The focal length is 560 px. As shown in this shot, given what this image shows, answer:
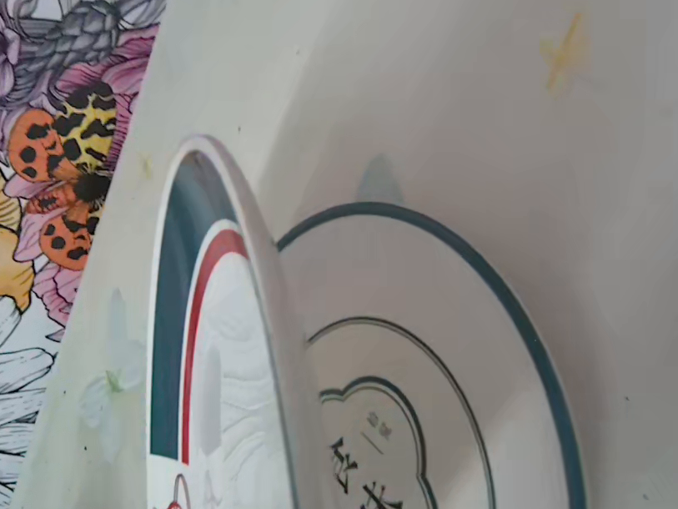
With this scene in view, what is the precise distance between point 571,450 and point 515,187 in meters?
0.076

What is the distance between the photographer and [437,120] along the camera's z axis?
20.9 centimetres

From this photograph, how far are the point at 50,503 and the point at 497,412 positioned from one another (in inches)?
16.94

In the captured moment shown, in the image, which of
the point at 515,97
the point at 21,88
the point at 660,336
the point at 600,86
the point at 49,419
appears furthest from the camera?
the point at 49,419

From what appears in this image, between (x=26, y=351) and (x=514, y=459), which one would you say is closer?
(x=514, y=459)

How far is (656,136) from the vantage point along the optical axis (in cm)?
15.2

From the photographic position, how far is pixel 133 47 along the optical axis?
43.1 centimetres

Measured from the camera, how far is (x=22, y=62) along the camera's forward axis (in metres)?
0.393

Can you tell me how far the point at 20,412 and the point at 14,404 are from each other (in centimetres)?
1.2

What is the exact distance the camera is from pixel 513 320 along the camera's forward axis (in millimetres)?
174

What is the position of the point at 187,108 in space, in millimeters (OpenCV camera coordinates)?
(-99, -87, 362)

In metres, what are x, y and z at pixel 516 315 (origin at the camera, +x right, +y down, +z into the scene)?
(0.055, 0.018, 0.174)

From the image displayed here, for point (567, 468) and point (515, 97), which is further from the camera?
point (515, 97)

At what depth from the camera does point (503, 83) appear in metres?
0.190

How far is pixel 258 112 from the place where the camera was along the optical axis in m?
0.302

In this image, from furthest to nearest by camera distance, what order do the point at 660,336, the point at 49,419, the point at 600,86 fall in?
1. the point at 49,419
2. the point at 600,86
3. the point at 660,336

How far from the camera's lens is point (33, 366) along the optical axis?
51.5cm

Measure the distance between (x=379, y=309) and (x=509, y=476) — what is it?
2.85 inches

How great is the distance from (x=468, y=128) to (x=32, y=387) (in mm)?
491

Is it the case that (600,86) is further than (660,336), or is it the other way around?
(600,86)

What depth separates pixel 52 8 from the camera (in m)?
0.389

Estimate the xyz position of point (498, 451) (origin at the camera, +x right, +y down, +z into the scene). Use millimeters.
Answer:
(49, 57, 173)

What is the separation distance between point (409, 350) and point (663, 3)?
0.126m
